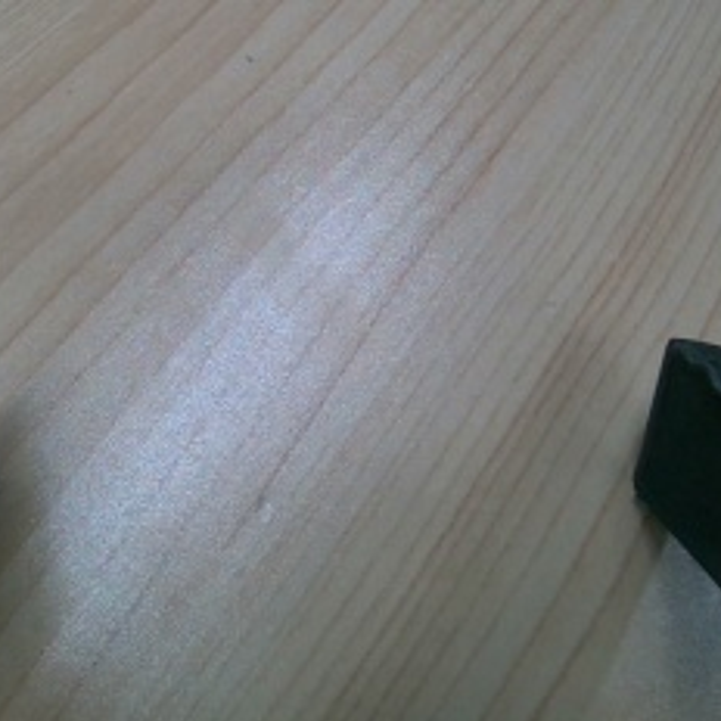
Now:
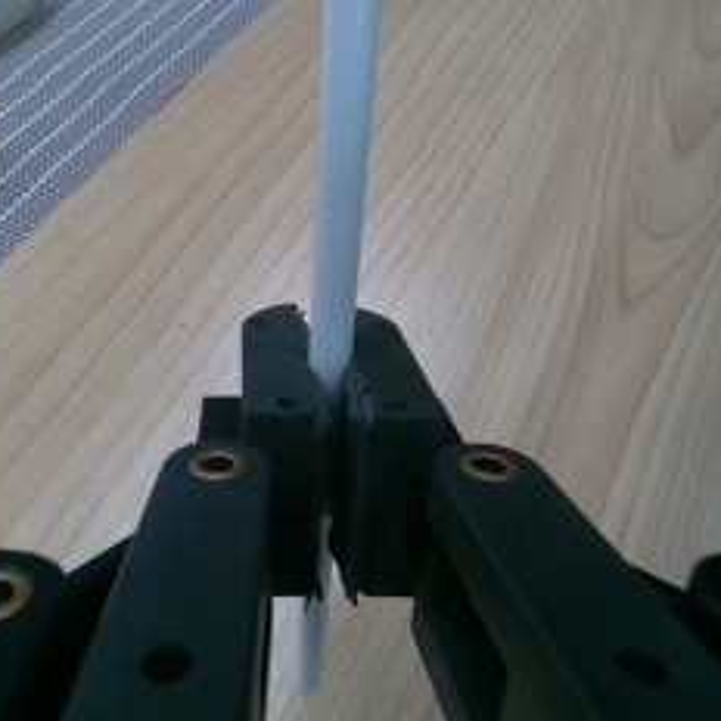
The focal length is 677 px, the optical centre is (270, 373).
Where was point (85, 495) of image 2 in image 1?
[90, 273]
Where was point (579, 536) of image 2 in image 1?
on the gripper
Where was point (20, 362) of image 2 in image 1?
[8, 78]
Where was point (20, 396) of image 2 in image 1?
[4, 125]
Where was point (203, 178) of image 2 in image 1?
out of view
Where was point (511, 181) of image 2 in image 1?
out of view
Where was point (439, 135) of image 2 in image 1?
out of view
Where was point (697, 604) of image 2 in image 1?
on the gripper
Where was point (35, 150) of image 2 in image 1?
out of view
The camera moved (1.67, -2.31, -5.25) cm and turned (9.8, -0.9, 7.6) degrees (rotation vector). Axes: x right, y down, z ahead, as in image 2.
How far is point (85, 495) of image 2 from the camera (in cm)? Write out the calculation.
Match in image 1: (90, 273)
Lens distortion: small
Without the rotation = (90, 273) rotated by (-9.8, 0.9, -7.6) degrees = (99, 413)
Disparity in y = 413 - 495 = -82 px
Pixels from centre = 413 - 373 = 40 px
Depth = (focal length * move down - pixels from centre * move ahead) / disparity = (677 * (-2.31) - 40 * (-5.25)) / (-82) = (-1563.87 - (-210)) / (-82) = -1353.87 / (-82) = 16.5 cm
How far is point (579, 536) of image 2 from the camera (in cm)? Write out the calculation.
Match in image 1: it moves with the camera, so can't triangulate
Depth ≈ 6.4 cm
